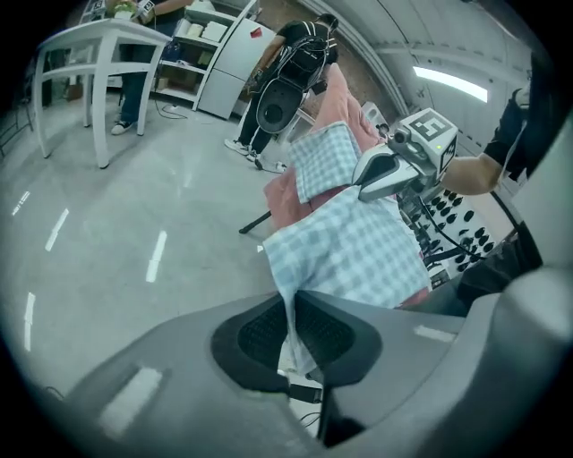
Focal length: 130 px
Prompt: Of the spot at (312, 202) and the spot at (252, 197), is the latter farther from the camera? True or false?
Response: True

Prompt: farther from camera: the spot at (205, 272) than the spot at (269, 160)? True or false?
Response: False

Prompt: What's the camera depth reading for the spot at (236, 224)? No need to be exact.
Response: Around 0.78 m.

Prompt: Are the camera and the spot at (396, 117) separated by more than 1.2 m? True or false?
Response: True

Prompt: Measure the straight-line distance from the spot at (231, 208) to the spot at (269, 160). No need to be exact.
Response: Roughly 1.09 m.

Prompt: Could you tell me how far apart the spot at (252, 197) and the spot at (312, 202) really are? No need to be exact.
Response: Around 0.80 m, point to point.

